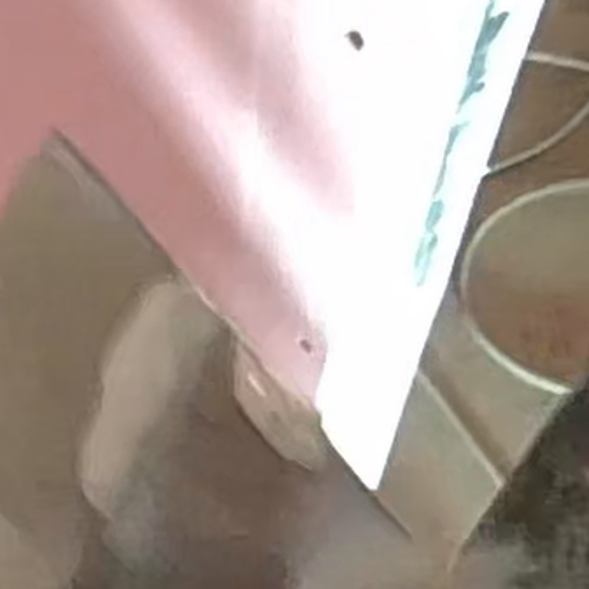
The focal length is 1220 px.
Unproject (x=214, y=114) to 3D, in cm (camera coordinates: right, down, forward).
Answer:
(-3.1, -6.9, 46.7)

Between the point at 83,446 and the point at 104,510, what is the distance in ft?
0.055

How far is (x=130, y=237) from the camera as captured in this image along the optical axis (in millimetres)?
295

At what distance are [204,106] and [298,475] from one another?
201mm

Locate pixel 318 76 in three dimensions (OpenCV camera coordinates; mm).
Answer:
(8, -70, 393)

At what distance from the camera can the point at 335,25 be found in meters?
0.372

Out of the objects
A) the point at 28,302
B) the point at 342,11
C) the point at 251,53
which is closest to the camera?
the point at 28,302

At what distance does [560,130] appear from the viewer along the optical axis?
195.5 cm

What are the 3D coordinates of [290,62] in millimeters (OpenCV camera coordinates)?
(-2, -76, 400)

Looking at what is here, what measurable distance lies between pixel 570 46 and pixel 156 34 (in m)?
1.774

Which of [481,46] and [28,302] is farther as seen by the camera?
[481,46]

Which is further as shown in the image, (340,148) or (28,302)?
(340,148)

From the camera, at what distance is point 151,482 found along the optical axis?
304 mm

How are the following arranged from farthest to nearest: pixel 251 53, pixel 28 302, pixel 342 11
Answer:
pixel 251 53 → pixel 342 11 → pixel 28 302

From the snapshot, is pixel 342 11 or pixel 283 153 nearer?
pixel 342 11

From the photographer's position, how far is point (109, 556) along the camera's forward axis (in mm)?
306

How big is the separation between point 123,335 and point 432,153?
7.88 inches

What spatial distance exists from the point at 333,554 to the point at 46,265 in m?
0.103

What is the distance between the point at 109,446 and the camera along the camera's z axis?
29.9 centimetres

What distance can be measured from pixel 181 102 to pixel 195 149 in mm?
23

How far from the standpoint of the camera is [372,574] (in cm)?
31.8

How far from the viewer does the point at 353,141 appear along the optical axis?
41.4cm

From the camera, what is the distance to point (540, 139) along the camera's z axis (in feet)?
6.429
